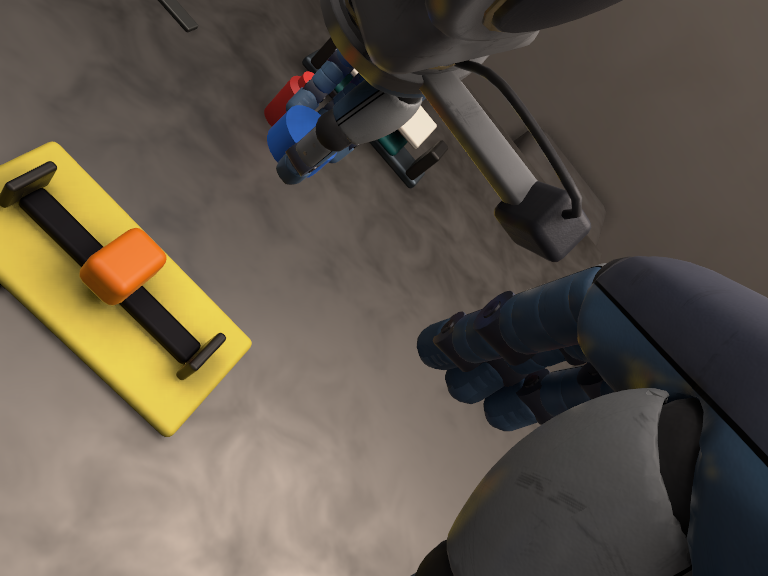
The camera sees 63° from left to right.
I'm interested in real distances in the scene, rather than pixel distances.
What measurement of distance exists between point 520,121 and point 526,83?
10.9cm

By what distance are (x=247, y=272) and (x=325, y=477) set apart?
0.190 meters

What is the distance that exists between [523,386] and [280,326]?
1.307 feet

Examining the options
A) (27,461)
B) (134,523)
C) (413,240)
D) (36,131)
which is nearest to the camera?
(27,461)

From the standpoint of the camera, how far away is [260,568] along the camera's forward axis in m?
0.452

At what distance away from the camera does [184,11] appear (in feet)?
2.088

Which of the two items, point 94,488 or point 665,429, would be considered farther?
point 94,488

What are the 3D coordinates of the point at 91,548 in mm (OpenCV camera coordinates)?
(-181, 161, 387)

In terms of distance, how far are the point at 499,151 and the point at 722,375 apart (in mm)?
143

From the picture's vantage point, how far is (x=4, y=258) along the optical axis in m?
0.413

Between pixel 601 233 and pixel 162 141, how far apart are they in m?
1.573

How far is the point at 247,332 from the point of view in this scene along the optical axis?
0.531 metres

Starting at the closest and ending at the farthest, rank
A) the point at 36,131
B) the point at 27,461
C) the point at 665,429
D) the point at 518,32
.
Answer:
the point at 665,429 < the point at 518,32 < the point at 27,461 < the point at 36,131

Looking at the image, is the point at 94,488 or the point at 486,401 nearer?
the point at 486,401

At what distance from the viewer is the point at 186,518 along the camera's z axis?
43.3 centimetres

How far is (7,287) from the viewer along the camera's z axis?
1.351ft

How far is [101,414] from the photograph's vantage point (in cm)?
42.4

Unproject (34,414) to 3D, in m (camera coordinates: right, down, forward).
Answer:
(-0.222, 0.080, 0.397)

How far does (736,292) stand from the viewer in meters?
0.092

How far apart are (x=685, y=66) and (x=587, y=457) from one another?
68.16 inches

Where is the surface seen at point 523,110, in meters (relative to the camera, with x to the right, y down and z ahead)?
(0.042, -0.053, 0.187)

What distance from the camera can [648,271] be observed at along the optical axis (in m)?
0.104

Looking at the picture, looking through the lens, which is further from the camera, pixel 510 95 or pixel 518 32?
pixel 510 95
